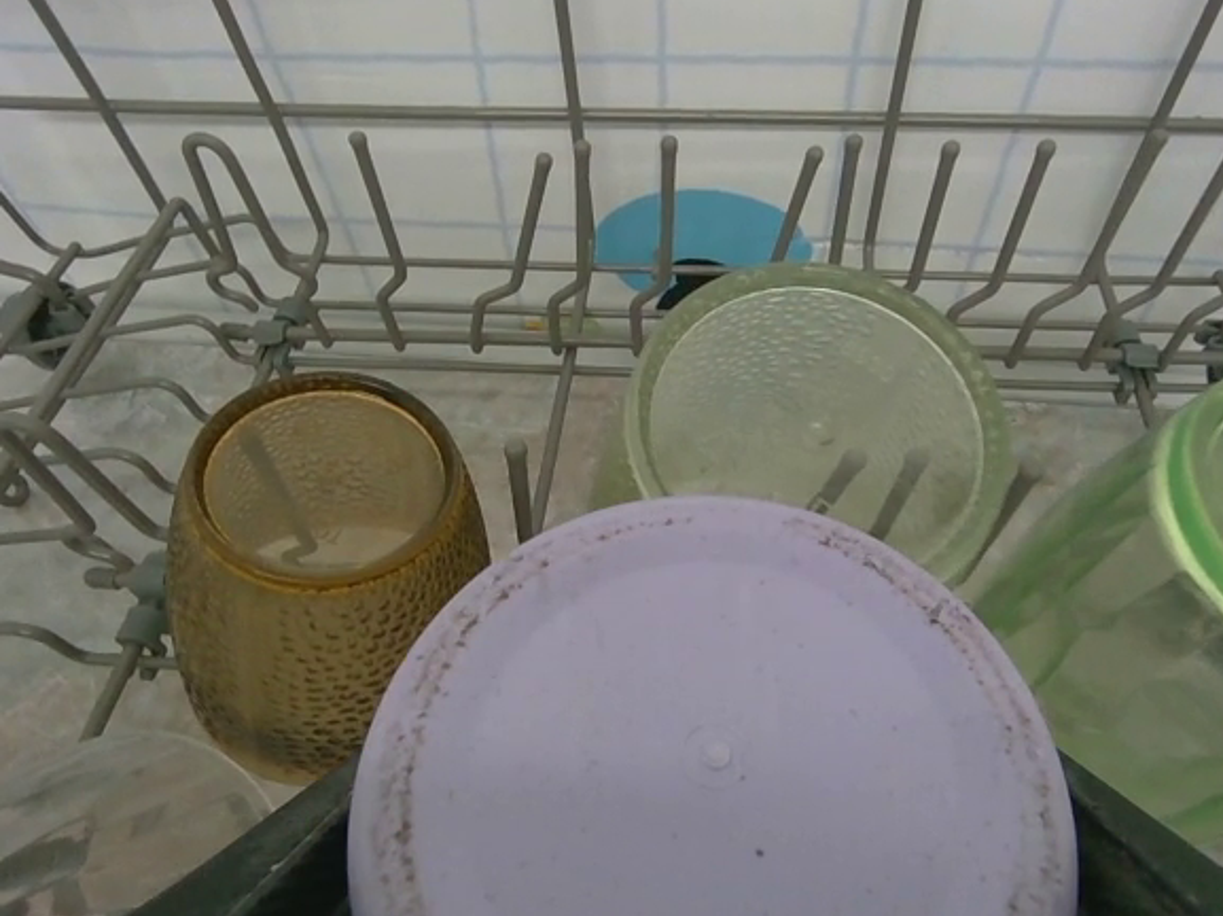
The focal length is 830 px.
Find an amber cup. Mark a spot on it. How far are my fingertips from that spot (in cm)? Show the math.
Where the fingertips would meet: at (704, 779), depth ≈ 9.5 cm
Amber cup: at (327, 529), depth ≈ 14.8 cm
Forward = object depth - fingertip depth = 14.8 - 9.5 = 5.3 cm
Right of the fingertips ≈ -6.6 cm
Down from the fingertips ≈ -2.5 cm
Total distance = √(forward² + right² + down²) = √(5.3² + (-6.6)² + (-2.5)²) = 8.8 cm
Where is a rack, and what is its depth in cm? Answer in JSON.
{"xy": [1137, 363], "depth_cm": 28.1}
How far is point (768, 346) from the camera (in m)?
0.130
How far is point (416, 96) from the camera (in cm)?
30.5
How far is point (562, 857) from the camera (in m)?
0.065
